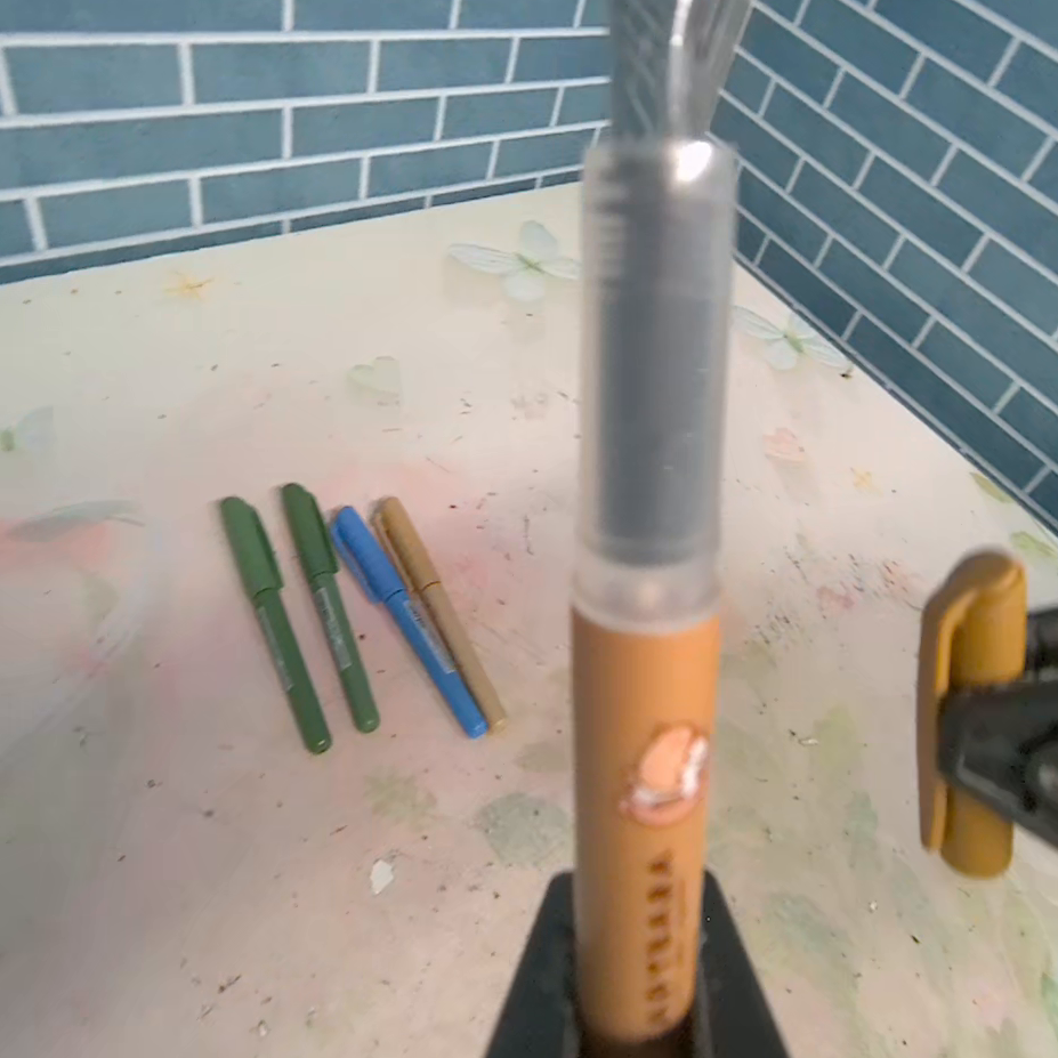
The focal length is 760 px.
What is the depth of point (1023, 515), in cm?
62.3
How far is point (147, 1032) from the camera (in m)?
0.268
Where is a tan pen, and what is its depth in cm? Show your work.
Position in the image: (393, 522)
Endpoints: (380, 501), (502, 727)
Size in the image = √((502 - 380)² + (727 - 501)²) = 257 px
Real size ≈ 13.6 cm
Depth = focal length × real size / size in the image = 760 × 13.6 / 257 = 40.2 cm
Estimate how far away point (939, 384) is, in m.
0.723
